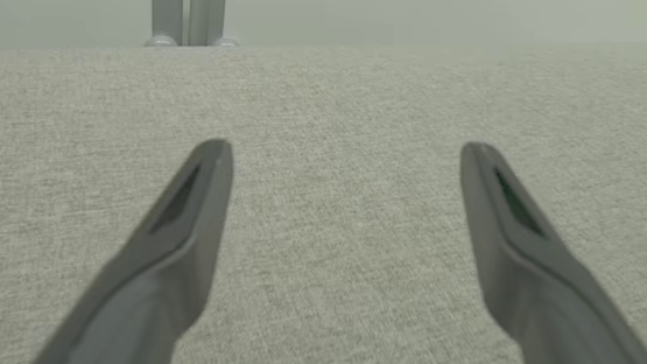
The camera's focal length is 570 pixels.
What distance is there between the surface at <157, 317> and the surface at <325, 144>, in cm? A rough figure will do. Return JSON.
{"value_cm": 17}
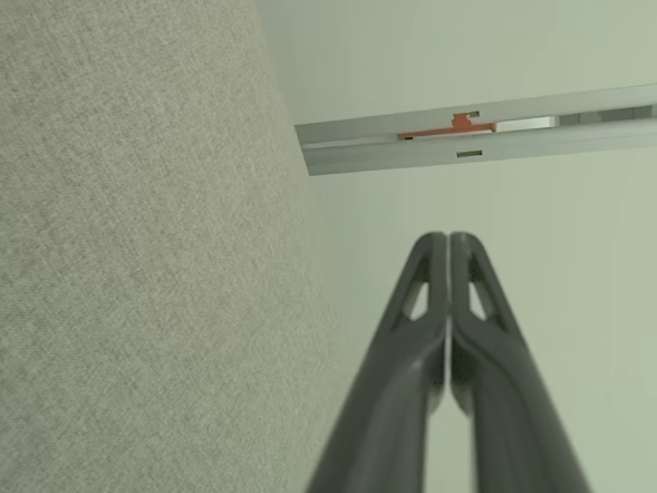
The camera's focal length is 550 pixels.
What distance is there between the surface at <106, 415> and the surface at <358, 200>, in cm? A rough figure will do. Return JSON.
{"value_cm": 62}
